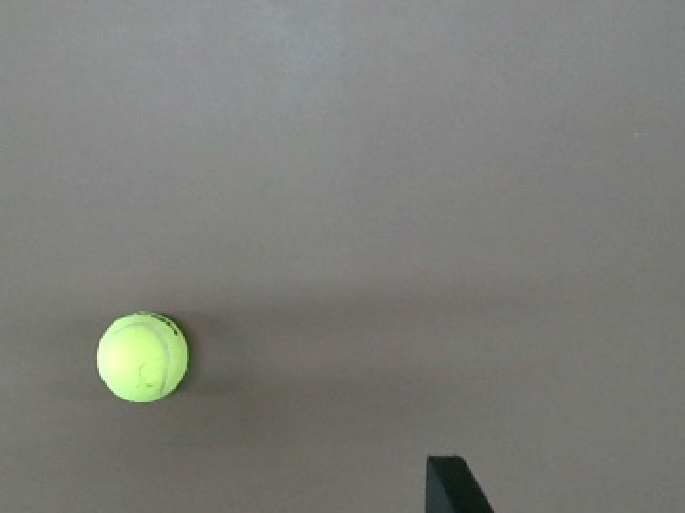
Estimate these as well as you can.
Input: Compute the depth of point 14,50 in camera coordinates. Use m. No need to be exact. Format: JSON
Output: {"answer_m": 0.53}
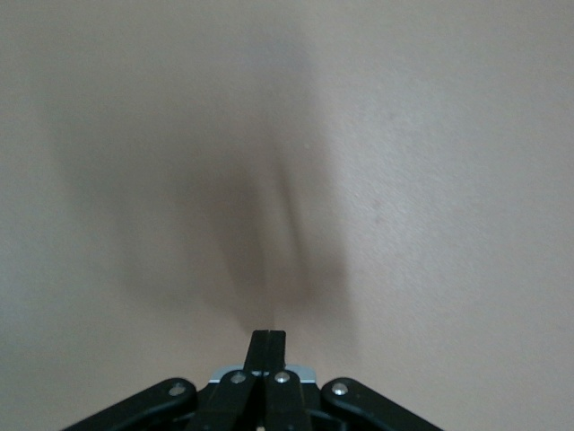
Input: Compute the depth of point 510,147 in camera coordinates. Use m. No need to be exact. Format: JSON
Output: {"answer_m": 0.14}
